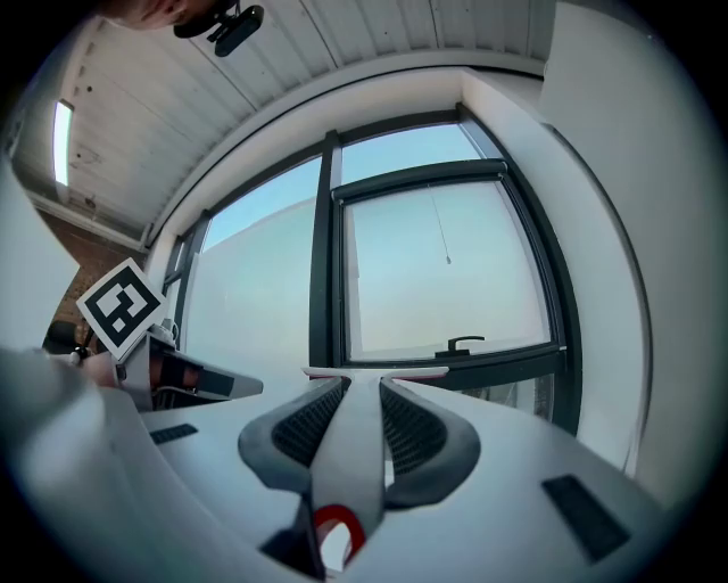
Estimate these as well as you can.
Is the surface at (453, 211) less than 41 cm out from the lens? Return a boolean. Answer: False
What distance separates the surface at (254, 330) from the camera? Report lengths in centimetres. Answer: ~87 cm
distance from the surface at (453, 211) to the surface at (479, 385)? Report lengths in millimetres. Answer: ~710 mm
